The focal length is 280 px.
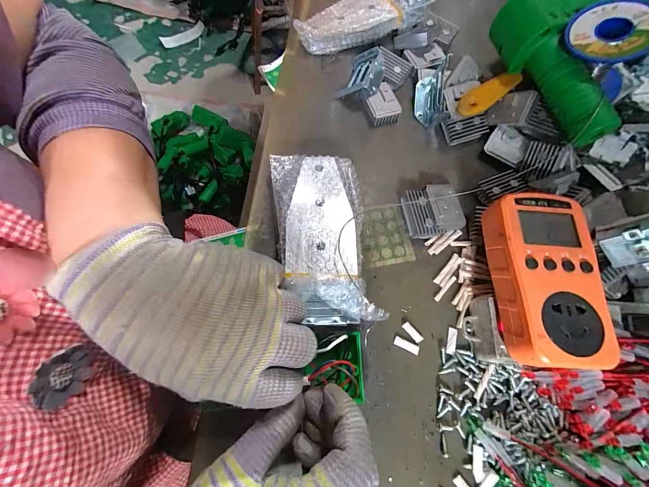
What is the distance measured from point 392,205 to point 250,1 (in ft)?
4.907

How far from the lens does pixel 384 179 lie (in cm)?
29.5

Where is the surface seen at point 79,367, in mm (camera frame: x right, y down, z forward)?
(-150, 76, 172)

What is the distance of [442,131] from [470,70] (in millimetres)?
72

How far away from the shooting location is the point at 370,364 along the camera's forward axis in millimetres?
236

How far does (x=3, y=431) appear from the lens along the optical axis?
12.4 cm

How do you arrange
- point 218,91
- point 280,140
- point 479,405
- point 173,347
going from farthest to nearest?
point 218,91 > point 280,140 > point 479,405 > point 173,347

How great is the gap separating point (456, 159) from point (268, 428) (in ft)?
0.990

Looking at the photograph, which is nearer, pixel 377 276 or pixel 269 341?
pixel 269 341

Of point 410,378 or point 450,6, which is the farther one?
point 450,6

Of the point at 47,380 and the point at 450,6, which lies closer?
the point at 47,380

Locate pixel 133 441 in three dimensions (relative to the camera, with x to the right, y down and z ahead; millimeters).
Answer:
(-126, 130, 185)

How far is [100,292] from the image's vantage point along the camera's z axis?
0.139 metres

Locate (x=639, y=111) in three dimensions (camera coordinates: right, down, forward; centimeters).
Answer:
(35.8, -15.0, 31.9)

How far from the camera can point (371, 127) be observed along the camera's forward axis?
12.17 inches

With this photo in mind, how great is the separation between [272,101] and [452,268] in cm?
25.8

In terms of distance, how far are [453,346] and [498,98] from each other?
248 millimetres

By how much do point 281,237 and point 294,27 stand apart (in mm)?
251

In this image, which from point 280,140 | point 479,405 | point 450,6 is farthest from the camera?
point 450,6

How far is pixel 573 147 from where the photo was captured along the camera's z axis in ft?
0.842

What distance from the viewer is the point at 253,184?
0.290m

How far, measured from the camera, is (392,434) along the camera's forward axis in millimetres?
224

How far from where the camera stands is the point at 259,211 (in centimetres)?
27.6
